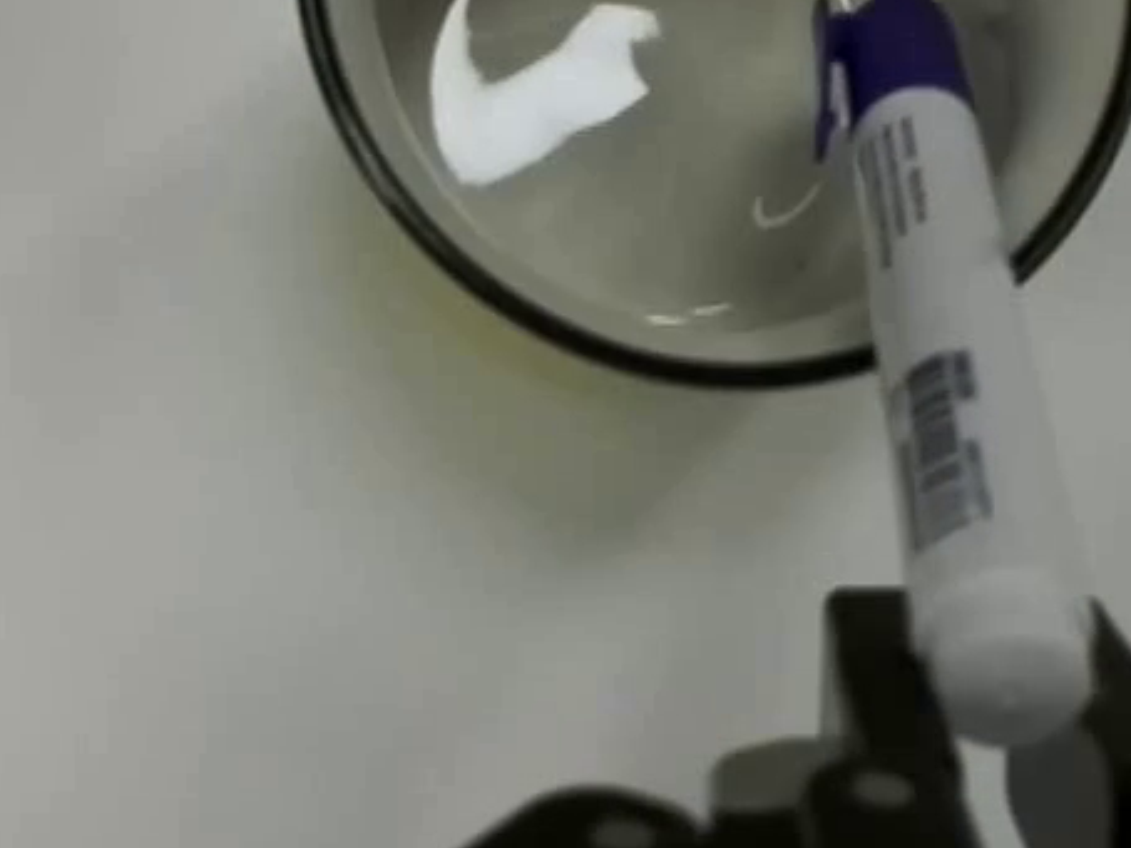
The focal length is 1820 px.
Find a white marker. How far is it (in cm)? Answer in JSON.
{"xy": [995, 578], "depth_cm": 14.9}
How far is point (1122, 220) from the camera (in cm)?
29.9
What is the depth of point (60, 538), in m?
0.274
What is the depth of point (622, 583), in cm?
28.7
